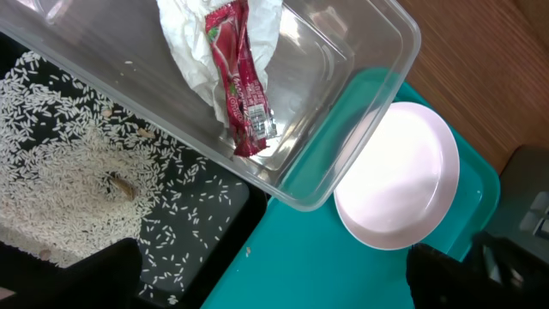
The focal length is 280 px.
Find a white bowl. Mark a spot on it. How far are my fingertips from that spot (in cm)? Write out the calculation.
Where the fingertips would meet: at (273, 253), depth ≈ 9.5 cm
White bowl: at (397, 187), depth ≈ 36.8 cm
Ahead = object depth − fingertip depth = 36.8 − 9.5 = 27.3 cm
Right of the fingertips ≈ 16.2 cm
Down from the fingertips ≈ 0.9 cm
Distance = √(ahead² + right² + down²) = √(27.3² + 16.2² + 0.9²) = 31.8 cm
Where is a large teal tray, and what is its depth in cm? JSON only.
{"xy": [310, 269], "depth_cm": 34.8}
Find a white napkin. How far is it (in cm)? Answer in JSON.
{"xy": [184, 13], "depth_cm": 23.8}
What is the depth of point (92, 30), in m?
0.252
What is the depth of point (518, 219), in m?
0.378
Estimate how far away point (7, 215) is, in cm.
25.1
